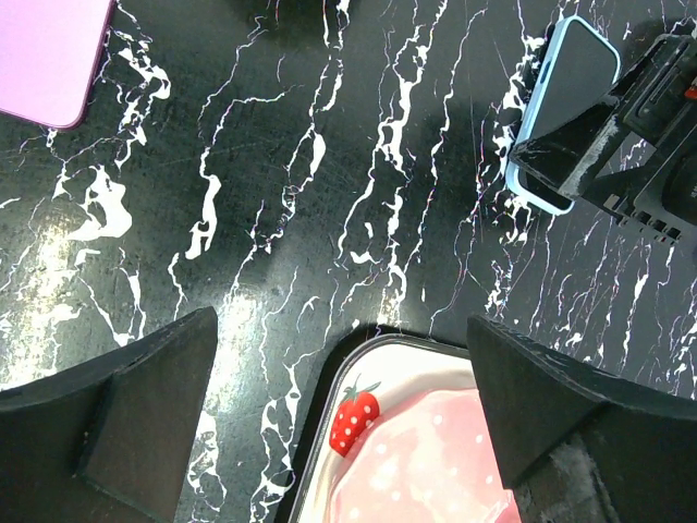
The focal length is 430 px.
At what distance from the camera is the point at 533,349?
0.106 metres

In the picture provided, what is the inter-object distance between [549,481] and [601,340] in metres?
0.394

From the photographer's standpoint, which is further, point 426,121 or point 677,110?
point 426,121

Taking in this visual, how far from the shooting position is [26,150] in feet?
0.714

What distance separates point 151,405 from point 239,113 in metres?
0.203

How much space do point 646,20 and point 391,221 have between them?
1.063 feet

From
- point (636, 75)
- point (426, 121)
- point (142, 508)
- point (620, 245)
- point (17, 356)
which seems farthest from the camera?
point (620, 245)

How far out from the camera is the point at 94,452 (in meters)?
0.077

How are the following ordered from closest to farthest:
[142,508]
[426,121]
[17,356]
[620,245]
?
[142,508], [17,356], [426,121], [620,245]

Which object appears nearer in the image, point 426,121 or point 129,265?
point 129,265

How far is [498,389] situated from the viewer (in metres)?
0.119

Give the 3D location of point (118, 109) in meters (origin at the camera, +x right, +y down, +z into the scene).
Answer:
(-0.128, -0.086, 0.232)

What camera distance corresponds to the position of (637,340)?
1.462ft

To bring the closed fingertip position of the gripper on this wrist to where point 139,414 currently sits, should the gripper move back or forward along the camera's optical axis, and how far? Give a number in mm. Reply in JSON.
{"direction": "back", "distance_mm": 56}

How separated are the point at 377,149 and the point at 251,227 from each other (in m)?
0.103

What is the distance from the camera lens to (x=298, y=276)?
28.6 cm

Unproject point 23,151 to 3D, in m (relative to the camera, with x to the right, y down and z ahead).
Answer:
(-0.169, -0.059, 0.217)

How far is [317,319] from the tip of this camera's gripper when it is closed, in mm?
149

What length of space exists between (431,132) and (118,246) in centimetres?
22.4

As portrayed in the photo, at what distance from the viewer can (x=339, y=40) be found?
0.277 metres

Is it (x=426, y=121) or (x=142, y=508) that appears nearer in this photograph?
(x=142, y=508)

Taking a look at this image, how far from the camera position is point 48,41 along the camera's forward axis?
0.688 feet

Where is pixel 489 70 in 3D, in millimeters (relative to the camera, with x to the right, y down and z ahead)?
(108, -152, 327)

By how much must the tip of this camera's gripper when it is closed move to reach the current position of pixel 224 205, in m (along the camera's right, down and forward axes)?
(-0.075, -0.056, 0.112)

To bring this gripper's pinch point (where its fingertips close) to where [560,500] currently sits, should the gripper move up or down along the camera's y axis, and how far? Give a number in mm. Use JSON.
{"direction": "down", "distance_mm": 28}

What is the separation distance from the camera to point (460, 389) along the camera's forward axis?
0.322 meters

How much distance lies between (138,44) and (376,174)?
0.531 ft
